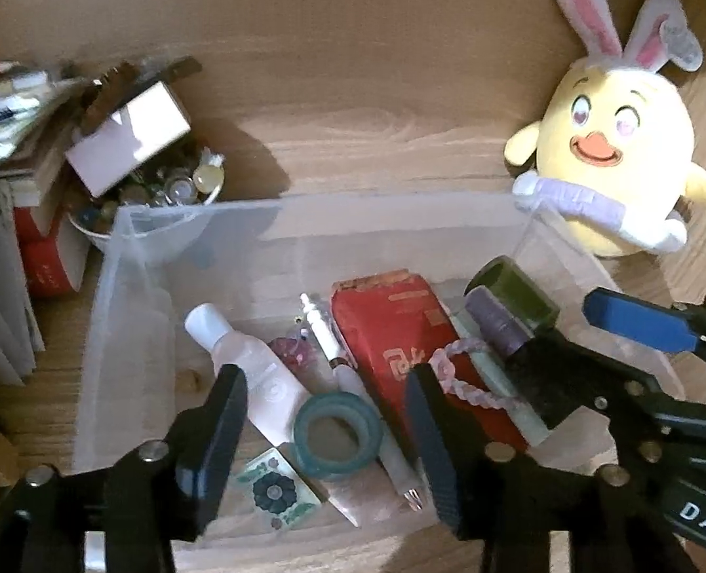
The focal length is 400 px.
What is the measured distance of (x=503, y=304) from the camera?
0.753ft

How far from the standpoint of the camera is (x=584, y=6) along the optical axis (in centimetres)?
24.6

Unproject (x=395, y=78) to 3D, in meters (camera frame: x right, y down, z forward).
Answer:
(0.037, -0.169, 0.297)

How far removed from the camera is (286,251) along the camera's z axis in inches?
8.75

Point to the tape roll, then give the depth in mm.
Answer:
[338,436], 176 mm

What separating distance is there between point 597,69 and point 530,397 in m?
0.275

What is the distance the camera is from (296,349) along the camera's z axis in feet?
0.718

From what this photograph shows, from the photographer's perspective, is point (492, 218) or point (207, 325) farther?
point (492, 218)

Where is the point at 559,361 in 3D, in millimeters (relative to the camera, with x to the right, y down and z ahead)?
(81, 30, 142)

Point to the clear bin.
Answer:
(112,269)

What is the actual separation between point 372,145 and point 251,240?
175 mm

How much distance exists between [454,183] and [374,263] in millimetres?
192

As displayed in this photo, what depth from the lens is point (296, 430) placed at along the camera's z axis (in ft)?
0.552

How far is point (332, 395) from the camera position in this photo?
0.177 meters

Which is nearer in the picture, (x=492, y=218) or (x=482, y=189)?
(x=492, y=218)

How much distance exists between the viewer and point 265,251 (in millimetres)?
218

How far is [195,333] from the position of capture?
0.672 ft

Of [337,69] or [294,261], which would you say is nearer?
[294,261]

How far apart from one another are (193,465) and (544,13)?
0.409 metres
